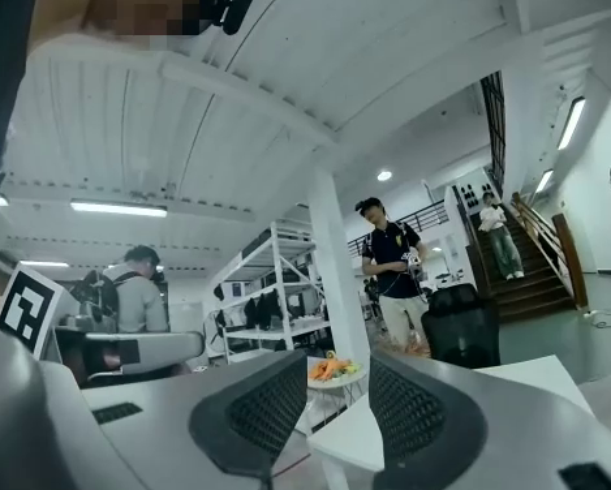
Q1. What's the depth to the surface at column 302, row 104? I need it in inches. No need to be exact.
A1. 59 in.

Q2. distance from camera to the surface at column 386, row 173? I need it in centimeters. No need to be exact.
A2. 568 cm.

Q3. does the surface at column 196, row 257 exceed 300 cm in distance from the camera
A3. Yes.

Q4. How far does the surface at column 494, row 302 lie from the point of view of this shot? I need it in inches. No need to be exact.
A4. 31 in.

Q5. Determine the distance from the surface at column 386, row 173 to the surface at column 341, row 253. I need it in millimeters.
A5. 5038 mm.

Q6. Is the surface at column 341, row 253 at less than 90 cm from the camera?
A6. No.

